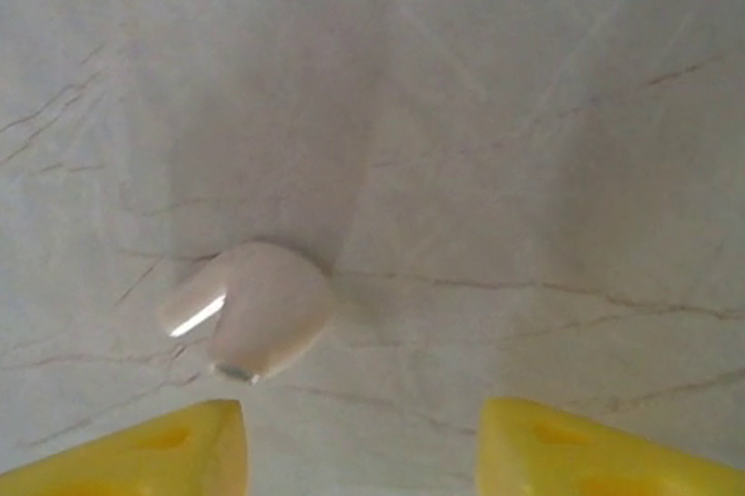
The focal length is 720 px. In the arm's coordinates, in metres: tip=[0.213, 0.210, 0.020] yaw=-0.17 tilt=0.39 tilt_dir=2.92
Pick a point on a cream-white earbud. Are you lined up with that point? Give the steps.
Cream-white earbud: pixel (248, 309)
Where the gripper would land: (387, 381)
Gap right in the picture ~ -0.017 m
Gap up in the picture ~ 0.012 m
Picture right, in the arm's axes = (cos(yaw), sin(yaw)) = (cos(-0.17), sin(-0.17)) = (0.986, -0.169)
Picture up, in the arm's axes = (-sin(yaw), cos(yaw)) = (0.169, 0.986)
Move = gap right * picture right + gap up * picture up = -0.017 * (0.986, -0.169) + 0.012 * (0.169, 0.986) = (-0.015, 0.015) m
Goal = tip + move = (0.213, 0.210) + (-0.015, 0.015) = (0.198, 0.225) m
Length of the move = sqrt((-0.015)**2 + 0.015**2) = 0.021 m
Lined up (within 0.02 m)? 0.021 >= 0.02, so no
